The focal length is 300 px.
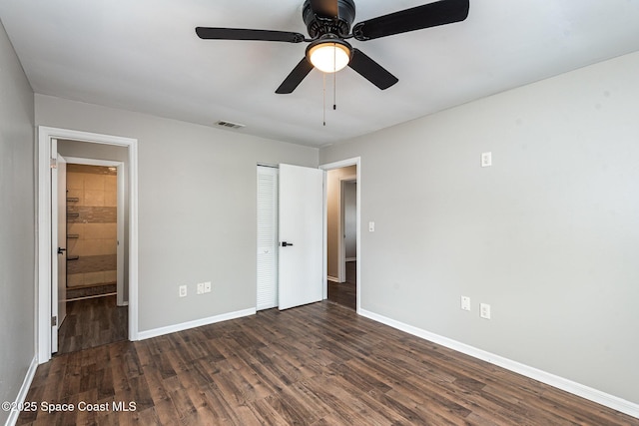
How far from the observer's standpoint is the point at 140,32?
1.76 meters

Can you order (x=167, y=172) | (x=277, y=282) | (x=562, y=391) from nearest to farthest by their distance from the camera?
(x=562, y=391) → (x=167, y=172) → (x=277, y=282)

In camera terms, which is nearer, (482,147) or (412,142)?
(482,147)

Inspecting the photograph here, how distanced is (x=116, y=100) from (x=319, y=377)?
3105mm

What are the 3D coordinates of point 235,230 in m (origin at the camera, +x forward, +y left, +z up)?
(3.83, 1.09, -0.23)

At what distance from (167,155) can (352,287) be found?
3.76 m

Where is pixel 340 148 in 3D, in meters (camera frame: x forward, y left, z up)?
(4.32, -0.31, 0.94)

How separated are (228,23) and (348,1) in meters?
0.71

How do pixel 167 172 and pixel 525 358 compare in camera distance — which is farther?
pixel 167 172

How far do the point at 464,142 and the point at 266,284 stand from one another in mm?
3033

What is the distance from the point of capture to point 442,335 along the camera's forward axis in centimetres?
304

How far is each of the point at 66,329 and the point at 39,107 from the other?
7.99 ft

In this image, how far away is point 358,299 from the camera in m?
3.99

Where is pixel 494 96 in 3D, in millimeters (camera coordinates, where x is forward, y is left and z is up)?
(2652, -1565, 1043)

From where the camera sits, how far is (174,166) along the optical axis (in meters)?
3.37

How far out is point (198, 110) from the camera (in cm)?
305

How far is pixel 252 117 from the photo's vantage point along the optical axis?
10.7 feet

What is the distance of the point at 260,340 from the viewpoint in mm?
3141

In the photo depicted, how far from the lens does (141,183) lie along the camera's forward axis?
10.3ft

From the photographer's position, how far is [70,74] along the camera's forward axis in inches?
90.3

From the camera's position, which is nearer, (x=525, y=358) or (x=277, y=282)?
(x=525, y=358)

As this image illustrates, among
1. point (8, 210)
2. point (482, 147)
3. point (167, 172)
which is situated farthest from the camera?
point (167, 172)

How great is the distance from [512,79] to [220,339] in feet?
11.9
